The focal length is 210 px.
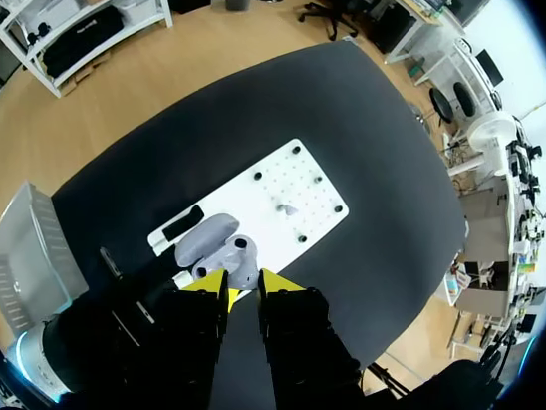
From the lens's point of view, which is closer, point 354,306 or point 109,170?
point 109,170

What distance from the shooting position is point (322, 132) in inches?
14.56

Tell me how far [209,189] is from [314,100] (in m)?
0.266

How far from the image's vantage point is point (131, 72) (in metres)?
1.021

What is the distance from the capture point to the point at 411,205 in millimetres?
395

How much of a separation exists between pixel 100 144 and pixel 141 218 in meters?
1.130

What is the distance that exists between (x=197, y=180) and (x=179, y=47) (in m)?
1.482

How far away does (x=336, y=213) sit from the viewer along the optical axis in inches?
13.66

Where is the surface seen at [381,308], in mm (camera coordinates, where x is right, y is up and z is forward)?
(225, -211, 353)

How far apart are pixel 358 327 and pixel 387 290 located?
93mm

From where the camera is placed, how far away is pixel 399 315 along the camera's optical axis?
362 mm

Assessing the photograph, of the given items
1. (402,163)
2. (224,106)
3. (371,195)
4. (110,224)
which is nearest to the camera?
(110,224)

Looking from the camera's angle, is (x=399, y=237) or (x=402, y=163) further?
(x=402, y=163)

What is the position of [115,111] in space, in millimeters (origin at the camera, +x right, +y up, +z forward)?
(-1000, 601, 974)

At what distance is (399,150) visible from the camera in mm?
407

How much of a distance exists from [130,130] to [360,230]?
1.279m

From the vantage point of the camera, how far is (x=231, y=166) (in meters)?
0.329

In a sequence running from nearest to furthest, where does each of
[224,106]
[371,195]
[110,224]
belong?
[110,224], [224,106], [371,195]

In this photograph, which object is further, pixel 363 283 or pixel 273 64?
pixel 273 64

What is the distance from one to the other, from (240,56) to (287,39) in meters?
0.458

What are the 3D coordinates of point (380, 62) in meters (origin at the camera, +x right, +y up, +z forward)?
(1.058, 1.307, 1.462)

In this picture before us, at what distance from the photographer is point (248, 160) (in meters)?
0.336

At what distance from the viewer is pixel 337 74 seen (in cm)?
40.4
